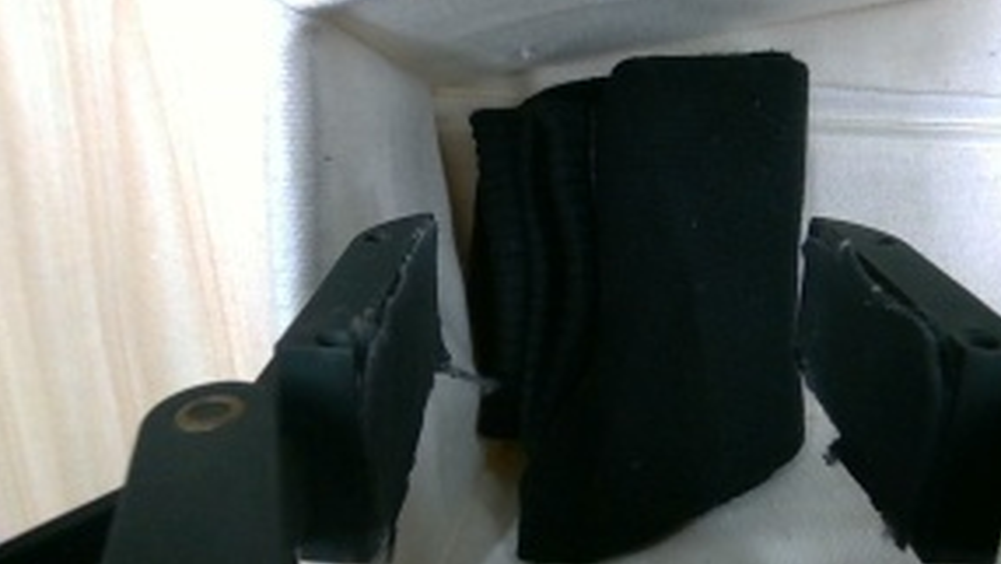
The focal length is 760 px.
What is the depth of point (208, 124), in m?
0.203
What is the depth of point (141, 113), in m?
0.204
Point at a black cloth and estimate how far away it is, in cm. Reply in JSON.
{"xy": [642, 166], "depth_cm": 17.1}
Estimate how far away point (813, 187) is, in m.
0.190
